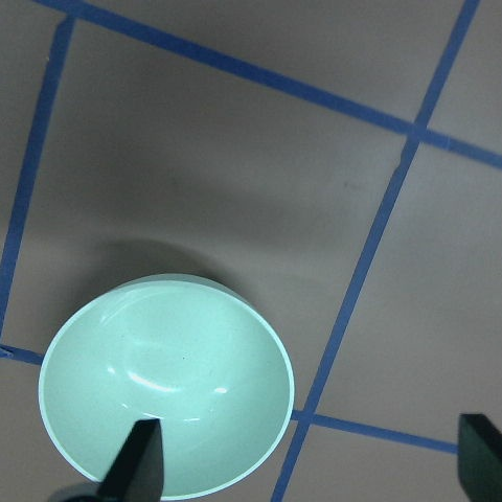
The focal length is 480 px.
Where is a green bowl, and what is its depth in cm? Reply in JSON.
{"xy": [173, 349], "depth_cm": 33.7}
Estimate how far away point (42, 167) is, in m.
0.30
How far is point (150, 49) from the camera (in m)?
0.29
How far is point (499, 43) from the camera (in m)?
0.31
